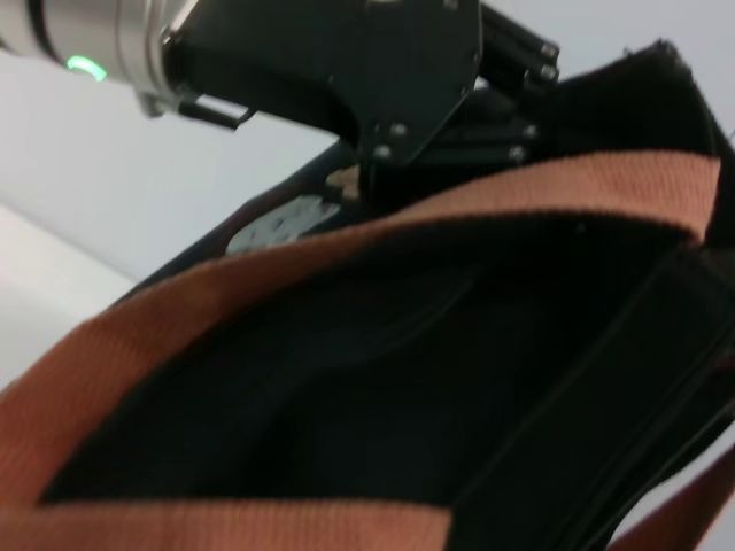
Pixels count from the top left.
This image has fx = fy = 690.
Give the 3D distance separating the spot at pixel (298, 148) and the spot at pixel (264, 82). [cm] No need to be exact. Use a full sentence.

The distance separating the spot at pixel (298, 148) and the spot at pixel (264, 82) is roughly 59cm.

Which is the more distant of the spot at pixel (264, 82) and the spot at pixel (137, 152)? Use a full sentence.

Comparing the spot at pixel (264, 82) with the spot at pixel (137, 152), the object at greater depth is the spot at pixel (137, 152).

Between the spot at pixel (440, 170) and the spot at pixel (103, 172), how far is it? [cm] No need to be exact. Use a full sentence.

The spot at pixel (103, 172) and the spot at pixel (440, 170) sit about 63cm from each other.

Do you think the spot at pixel (298, 148) or the spot at pixel (403, 48) is closer to the camera? Use a full sentence.

Of the spot at pixel (298, 148) and the spot at pixel (403, 48), the shallower in depth is the spot at pixel (403, 48).

distance from camera to the spot at pixel (141, 247)? [cm] No need to be exact. Use a full sentence.

The spot at pixel (141, 247) appears at a camera distance of 80cm.

What's the z-distance of the spot at pixel (103, 172) from the camera? [cm] No need to be exact. Use a full sentence.

Relative to the camera, the spot at pixel (103, 172) sits at a depth of 74cm.

